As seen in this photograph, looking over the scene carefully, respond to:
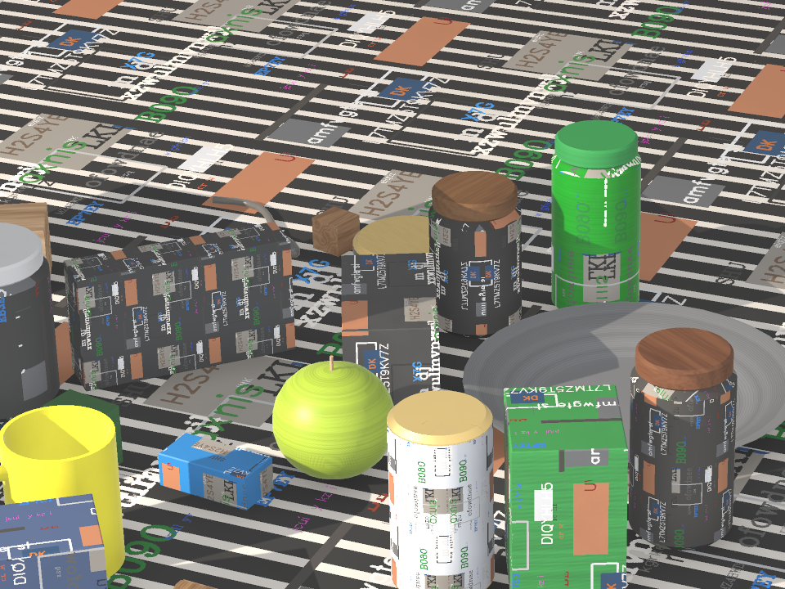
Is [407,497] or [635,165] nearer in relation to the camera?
[407,497]

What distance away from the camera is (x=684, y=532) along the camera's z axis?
182.4cm

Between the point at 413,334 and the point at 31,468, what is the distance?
1.045 feet

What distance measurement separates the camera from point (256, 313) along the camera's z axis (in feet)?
6.810

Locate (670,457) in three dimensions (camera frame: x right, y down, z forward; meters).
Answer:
(0.177, 0.104, 1.801)

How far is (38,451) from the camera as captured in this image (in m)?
1.844

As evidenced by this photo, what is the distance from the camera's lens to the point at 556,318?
2090 millimetres

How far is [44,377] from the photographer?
6.608 feet

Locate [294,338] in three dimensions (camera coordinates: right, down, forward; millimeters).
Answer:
(-72, 32, 2096)

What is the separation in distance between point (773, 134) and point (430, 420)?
77.8 centimetres

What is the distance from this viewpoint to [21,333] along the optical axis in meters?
1.984

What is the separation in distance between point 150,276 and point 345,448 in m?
0.232

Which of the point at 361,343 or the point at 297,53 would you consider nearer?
the point at 361,343

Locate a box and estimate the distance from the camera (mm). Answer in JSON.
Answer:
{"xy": [565, 487], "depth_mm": 1728}

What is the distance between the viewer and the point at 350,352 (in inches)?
77.69

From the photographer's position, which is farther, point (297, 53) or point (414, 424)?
point (297, 53)

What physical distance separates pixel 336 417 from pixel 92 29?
35.96 inches

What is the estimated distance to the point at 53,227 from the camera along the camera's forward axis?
230.2 centimetres
